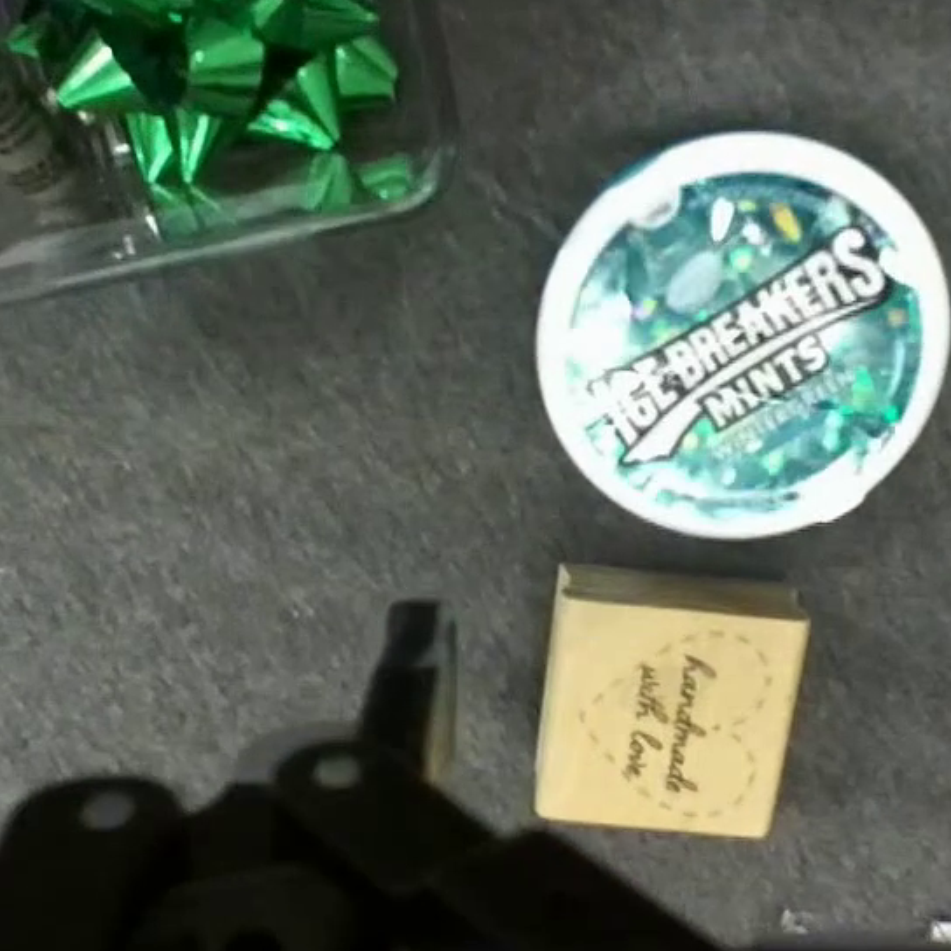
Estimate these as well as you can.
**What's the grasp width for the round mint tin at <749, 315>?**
About 8 centimeters

